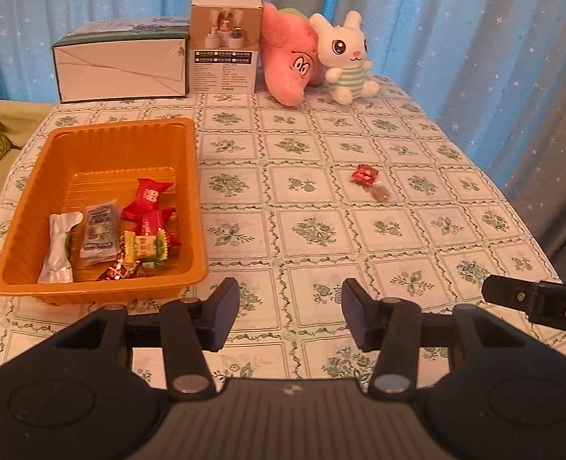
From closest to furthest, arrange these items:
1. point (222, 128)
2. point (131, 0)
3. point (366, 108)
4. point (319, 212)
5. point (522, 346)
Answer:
point (522, 346) < point (319, 212) < point (222, 128) < point (366, 108) < point (131, 0)

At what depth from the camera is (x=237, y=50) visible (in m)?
0.59

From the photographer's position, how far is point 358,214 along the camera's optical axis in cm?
45.4

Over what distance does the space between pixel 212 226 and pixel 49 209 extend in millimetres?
214

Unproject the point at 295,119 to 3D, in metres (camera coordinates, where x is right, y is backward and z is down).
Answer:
(0.023, -0.601, -0.200)

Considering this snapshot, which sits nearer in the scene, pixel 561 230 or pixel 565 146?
pixel 565 146

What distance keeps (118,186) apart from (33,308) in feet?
0.68

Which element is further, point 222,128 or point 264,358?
point 222,128

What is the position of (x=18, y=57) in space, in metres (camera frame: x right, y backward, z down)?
(-0.990, -0.863, -0.605)

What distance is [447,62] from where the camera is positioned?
0.84m

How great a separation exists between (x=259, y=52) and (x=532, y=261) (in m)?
0.65

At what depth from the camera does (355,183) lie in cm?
50.1

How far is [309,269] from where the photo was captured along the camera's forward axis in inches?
15.15

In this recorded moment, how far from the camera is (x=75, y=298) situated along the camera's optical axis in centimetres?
29.1

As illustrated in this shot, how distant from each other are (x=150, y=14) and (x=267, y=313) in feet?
2.95

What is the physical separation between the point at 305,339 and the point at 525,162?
1.19m

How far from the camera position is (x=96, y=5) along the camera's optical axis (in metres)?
0.74

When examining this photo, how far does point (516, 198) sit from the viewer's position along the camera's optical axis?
1130 mm

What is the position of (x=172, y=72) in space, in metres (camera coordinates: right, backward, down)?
(-0.212, -0.575, -0.293)

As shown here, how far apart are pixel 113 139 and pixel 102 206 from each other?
0.362 feet

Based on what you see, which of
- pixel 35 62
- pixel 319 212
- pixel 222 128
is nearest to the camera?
pixel 319 212

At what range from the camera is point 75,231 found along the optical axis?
0.37 meters

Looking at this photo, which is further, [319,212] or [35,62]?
[35,62]
